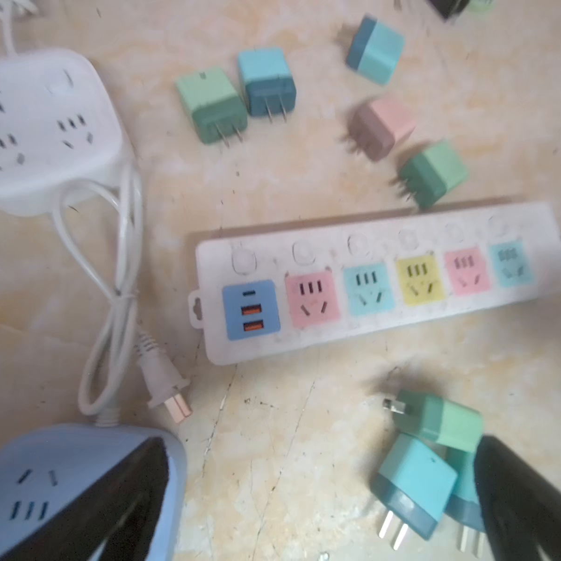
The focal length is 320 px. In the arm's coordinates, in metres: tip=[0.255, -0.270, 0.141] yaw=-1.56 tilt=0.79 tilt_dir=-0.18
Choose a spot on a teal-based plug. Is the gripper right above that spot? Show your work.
Teal-based plug: at (414, 480)
Where the gripper would land: (280, 416)
Gap right in the image ~ 0.086 m
Gap up in the image ~ -0.036 m
Image right, in the arm's axes = (cos(yaw), sin(yaw)) = (cos(-1.56), sin(-1.56)) = (0.011, -1.000)
Image up, in the arm's axes = (-sin(yaw), cos(yaw)) = (1.000, 0.011)
Move = gap right * image right + gap up * image up = 0.086 * (0.011, -1.000) + (-0.036) * (1.000, 0.011) = (-0.035, -0.086) m
Goal = tip + move = (0.255, -0.270) + (-0.035, -0.086) = (0.220, -0.356) m
Length of the move = sqrt((-0.035)**2 + (-0.086)**2) = 0.093 m
Lined up (within 0.02 m)? 0.093 >= 0.02, so no
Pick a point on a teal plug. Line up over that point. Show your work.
Teal plug: at (464, 509)
Where the gripper would land: (280, 416)
Gap right in the image ~ 0.121 m
Gap up in the image ~ -0.054 m
Image right, in the arm's axes = (cos(yaw), sin(yaw)) = (cos(-1.56), sin(-1.56)) = (0.011, -1.000)
Image up, in the arm's axes = (-sin(yaw), cos(yaw)) = (1.000, 0.011)
Move = gap right * image right + gap up * image up = 0.121 * (0.011, -1.000) + (-0.054) * (1.000, 0.011) = (-0.053, -0.122) m
Goal = tip + move = (0.255, -0.270) + (-0.053, -0.122) = (0.202, -0.392) m
Length of the move = sqrt((-0.053)**2 + (-0.122)**2) = 0.133 m
Lined up before moving (within 0.02 m)? 0.133 >= 0.02, so no
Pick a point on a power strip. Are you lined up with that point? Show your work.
Power strip: at (296, 289)
Where the gripper would land: (280, 416)
Gap right in the image ~ 0.006 m
Gap up in the image ~ 0.079 m
Image right, in the arm's axes = (cos(yaw), sin(yaw)) = (cos(-1.56), sin(-1.56)) = (0.011, -1.000)
Image up, in the arm's axes = (-sin(yaw), cos(yaw)) = (1.000, 0.011)
Move = gap right * image right + gap up * image up = 0.006 * (0.011, -1.000) + 0.079 * (1.000, 0.011) = (0.079, -0.005) m
Goal = tip + move = (0.255, -0.270) + (0.079, -0.005) = (0.334, -0.275) m
Length of the move = sqrt(0.079**2 + (-0.005)**2) = 0.079 m
Lined up (within 0.02 m)? 0.079 >= 0.02, so no
